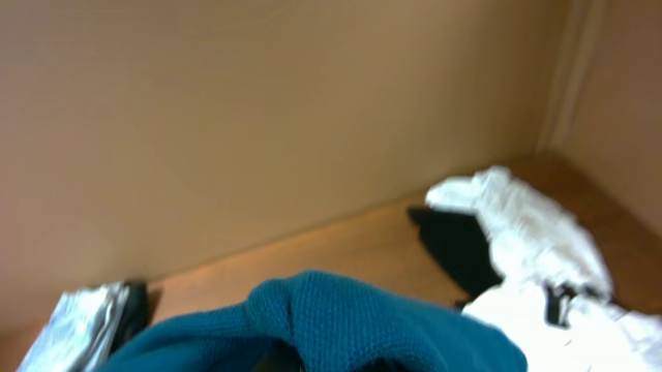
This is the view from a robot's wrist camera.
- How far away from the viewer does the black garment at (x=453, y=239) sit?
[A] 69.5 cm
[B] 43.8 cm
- A
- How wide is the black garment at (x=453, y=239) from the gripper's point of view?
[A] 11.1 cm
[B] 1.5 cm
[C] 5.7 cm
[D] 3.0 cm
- A
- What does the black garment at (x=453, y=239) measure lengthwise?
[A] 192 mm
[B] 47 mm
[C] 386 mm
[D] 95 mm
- A
